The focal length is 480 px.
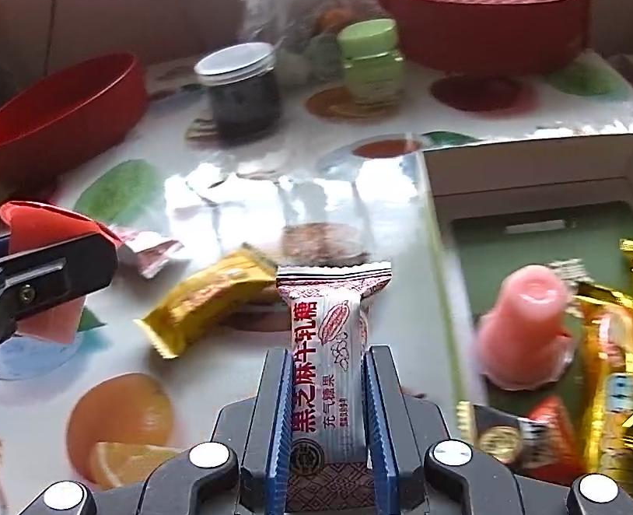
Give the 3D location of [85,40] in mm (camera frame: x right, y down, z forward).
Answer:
(-351, -324, 607)

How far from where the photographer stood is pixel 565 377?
0.19m

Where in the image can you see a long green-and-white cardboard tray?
(445, 253)

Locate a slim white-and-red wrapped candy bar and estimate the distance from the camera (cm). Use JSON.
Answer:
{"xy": [329, 331], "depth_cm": 12.0}

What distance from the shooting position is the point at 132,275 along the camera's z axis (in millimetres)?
300

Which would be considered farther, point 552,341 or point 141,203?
point 141,203

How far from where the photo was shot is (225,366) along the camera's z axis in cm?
23.6

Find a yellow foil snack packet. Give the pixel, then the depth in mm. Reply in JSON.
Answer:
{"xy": [208, 300], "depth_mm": 245}

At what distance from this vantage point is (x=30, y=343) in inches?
10.65

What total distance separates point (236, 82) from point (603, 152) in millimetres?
290

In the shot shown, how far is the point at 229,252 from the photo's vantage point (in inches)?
11.67

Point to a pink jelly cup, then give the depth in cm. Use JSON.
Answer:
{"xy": [523, 331], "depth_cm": 17.8}

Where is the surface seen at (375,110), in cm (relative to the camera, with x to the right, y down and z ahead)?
(5.1, -12.5, 39.2)

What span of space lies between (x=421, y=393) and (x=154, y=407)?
0.13 meters

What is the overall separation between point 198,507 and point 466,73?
438mm

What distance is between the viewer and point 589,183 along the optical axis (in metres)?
0.27

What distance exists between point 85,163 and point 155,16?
0.29 metres

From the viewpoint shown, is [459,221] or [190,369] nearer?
[190,369]

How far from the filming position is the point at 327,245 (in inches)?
11.19

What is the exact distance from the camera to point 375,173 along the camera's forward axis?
1.067ft

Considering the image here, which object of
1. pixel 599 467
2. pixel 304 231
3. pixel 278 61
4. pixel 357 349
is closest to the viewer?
pixel 357 349
